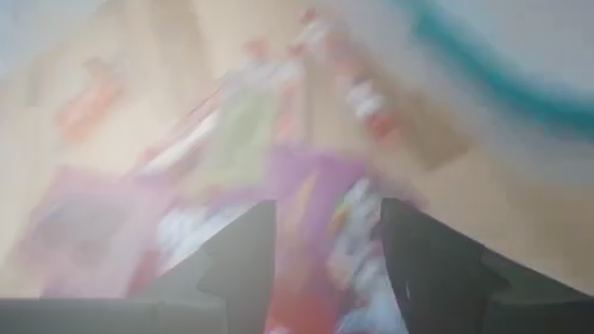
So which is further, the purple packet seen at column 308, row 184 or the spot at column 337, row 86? The spot at column 337, row 86.
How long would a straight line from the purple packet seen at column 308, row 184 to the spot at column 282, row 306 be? 4.5 cm.
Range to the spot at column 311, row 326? 12.7 cm.
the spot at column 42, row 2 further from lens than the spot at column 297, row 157 Yes.
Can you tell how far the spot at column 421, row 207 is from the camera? 14.2 cm.
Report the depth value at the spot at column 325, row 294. 12.9 cm.
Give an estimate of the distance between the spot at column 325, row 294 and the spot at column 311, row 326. 1.1 cm.
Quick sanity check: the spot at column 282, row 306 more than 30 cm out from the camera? No.
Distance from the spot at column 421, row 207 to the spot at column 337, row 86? 7.0 cm.
